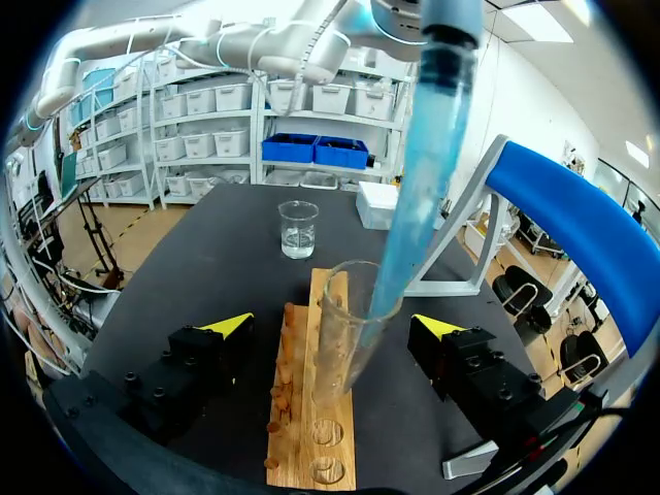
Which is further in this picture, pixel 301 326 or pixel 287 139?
pixel 287 139

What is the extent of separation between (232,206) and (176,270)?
0.243 m

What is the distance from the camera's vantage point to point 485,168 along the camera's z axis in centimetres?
21.0

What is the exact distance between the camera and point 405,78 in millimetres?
1259

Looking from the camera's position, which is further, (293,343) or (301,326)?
(301,326)

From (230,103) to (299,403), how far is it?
6.412ft

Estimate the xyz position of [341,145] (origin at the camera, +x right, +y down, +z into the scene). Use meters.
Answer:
(0.071, -0.902, 1.932)

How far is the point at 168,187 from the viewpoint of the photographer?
1.949 m

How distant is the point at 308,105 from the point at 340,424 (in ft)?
5.926

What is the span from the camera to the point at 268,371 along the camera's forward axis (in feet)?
0.676

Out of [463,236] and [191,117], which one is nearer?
[191,117]

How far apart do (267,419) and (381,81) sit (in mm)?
1669

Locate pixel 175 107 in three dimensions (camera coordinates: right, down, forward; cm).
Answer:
(-145.7, -122.4, 131.3)

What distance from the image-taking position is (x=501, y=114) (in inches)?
69.21

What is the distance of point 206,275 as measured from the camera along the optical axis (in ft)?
1.007

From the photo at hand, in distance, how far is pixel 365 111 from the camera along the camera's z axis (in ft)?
4.626

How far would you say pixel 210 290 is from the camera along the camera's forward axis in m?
0.286
